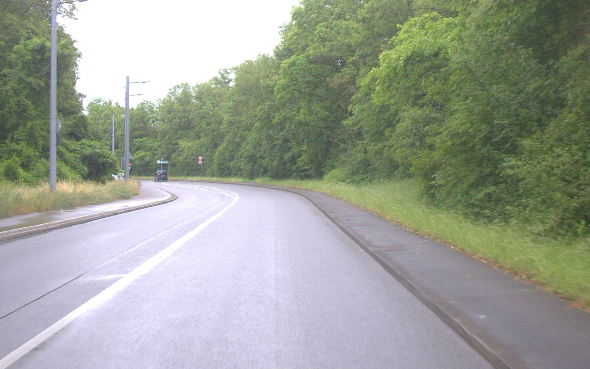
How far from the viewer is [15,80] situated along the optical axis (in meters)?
69.0

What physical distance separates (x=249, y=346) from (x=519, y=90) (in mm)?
17894

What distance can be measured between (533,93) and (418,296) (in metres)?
12.9

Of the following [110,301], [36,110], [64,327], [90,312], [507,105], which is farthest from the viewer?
[36,110]

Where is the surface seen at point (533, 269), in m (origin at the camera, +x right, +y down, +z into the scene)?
(3.03, 1.11, 13.27)

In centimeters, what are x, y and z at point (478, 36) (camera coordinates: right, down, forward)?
(473, -367, 2690)

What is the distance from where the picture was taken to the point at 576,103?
2274 cm

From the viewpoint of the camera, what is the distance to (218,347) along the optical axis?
903cm

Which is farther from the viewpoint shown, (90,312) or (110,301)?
(110,301)

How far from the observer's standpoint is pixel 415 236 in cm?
2145

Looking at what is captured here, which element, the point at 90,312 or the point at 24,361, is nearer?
the point at 24,361

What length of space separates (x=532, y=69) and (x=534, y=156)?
4.88 m

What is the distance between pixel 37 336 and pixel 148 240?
43.6 feet

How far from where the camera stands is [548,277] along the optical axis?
1228 centimetres

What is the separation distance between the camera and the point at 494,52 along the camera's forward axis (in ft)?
81.7

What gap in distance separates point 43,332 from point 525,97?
17.0m

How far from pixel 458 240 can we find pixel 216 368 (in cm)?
1124

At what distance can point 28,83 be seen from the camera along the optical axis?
203 feet

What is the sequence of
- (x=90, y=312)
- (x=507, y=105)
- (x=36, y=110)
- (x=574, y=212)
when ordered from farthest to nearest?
(x=36, y=110)
(x=507, y=105)
(x=574, y=212)
(x=90, y=312)

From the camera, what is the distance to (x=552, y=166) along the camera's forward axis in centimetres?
2032

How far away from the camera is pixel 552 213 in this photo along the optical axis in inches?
818

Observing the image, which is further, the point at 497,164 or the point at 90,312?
the point at 497,164

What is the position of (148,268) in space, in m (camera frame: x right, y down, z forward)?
(-2.23, 1.35, 16.26)
